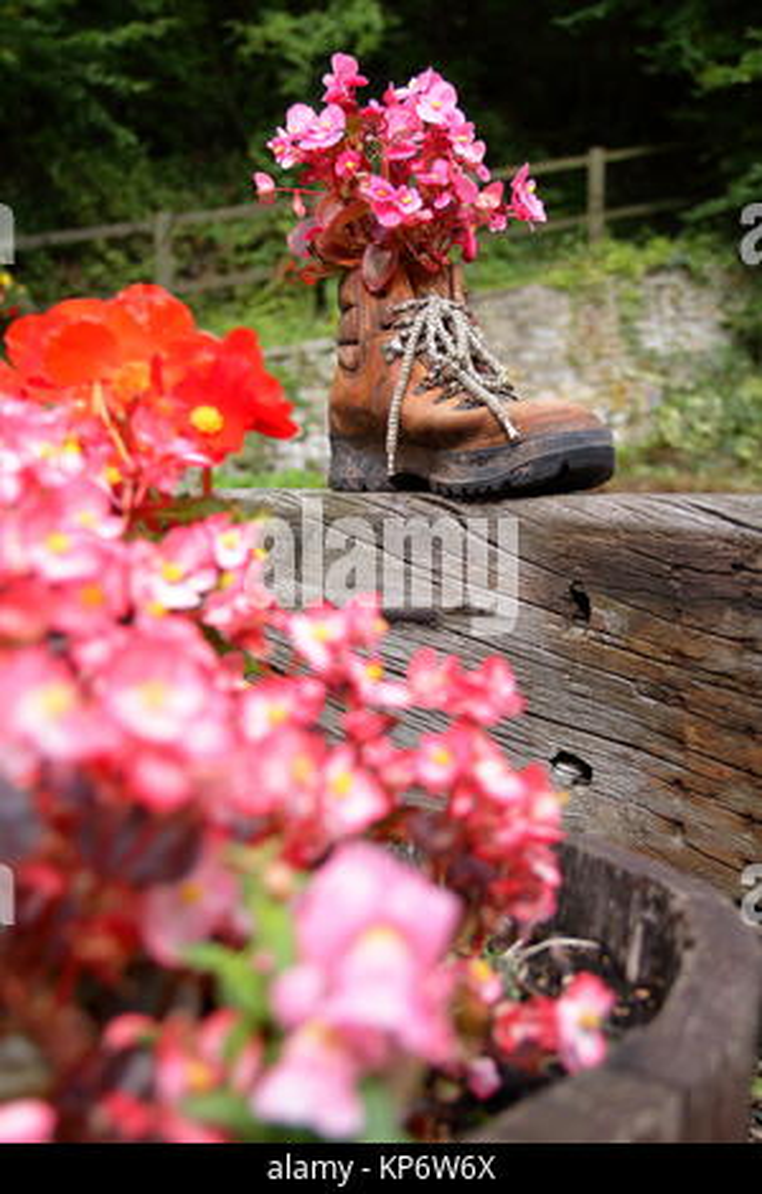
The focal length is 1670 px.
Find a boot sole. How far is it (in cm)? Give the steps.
Position in the image: (481, 466)
Edge pixels: (331, 473), (613, 461)
Size in pixels = sqrt((613 - 331)**2 + (473 - 461)**2) = 282 px
Real size ~ 26.1 cm
Distance = focal length * real size / size in pixels = 1670 * 26.1 / 282 = 154.6 cm
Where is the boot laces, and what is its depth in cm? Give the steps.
Position in the image: (445, 362)
Edge pixels: (410, 301), (509, 438)
Size in pixels = sqrt((509 - 410)**2 + (438 - 301)**2) = 169 px
Real size ~ 16.2 cm
Distance = focal length * real size / size in pixels = 1670 * 16.2 / 169 = 160.1 cm
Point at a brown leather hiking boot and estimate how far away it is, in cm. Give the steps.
Position in the image: (445, 402)
Edge pixels: (339, 336), (588, 486)
Size in pixels = sqrt((588 - 339)**2 + (486 - 336)**2) = 291 px
Real size ~ 27.7 cm
Distance = focal length * real size / size in pixels = 1670 * 27.7 / 291 = 159.0 cm
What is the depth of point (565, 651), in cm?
154.1
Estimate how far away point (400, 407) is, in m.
1.595
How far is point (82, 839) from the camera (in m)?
0.844
